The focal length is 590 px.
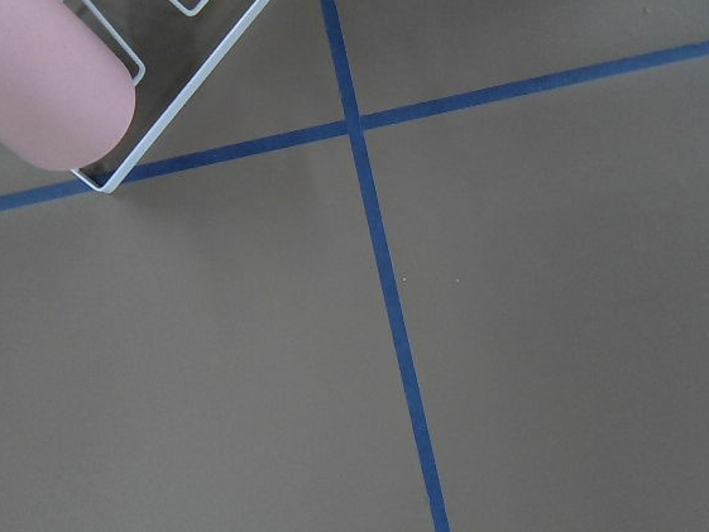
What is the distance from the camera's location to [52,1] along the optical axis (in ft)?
0.896

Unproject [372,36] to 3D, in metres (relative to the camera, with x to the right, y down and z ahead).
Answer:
(0.012, -0.152, 0.389)

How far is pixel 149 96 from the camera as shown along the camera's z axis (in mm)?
389

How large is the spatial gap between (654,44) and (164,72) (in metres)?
0.324

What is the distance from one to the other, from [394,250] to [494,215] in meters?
0.070

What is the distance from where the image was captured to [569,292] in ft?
1.279

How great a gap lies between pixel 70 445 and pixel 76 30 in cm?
26.4

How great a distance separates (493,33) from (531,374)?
0.227 meters

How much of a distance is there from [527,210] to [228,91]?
0.214m

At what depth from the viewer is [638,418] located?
39.0 centimetres

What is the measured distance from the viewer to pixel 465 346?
1.281ft

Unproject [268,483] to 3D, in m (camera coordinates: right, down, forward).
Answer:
(-0.057, 0.145, 0.392)

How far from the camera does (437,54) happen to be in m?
0.389

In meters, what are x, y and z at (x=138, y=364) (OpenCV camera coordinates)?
(-0.144, 0.066, 0.391)

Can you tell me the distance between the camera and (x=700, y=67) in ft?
1.273

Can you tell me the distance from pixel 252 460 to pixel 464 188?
229mm

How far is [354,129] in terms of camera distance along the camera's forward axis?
390 millimetres

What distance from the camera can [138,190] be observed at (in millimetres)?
390
